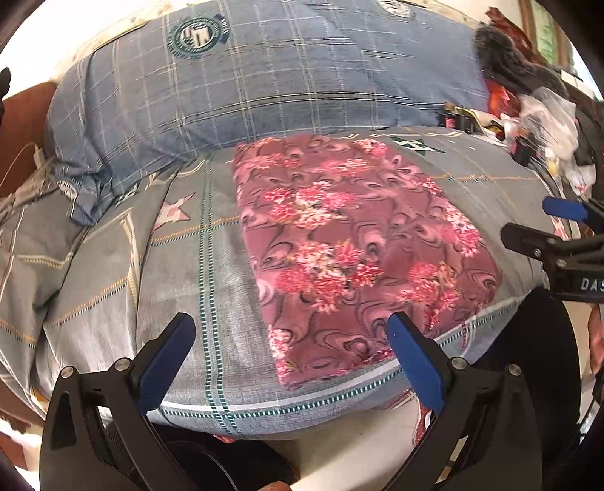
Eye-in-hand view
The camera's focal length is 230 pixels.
Input: Can you tell how far pixel (353, 405) is from the camera? Tell me briefly.
Output: Estimated at 0.148 m.
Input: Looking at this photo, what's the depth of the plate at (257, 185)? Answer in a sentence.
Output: I don't see a plate.
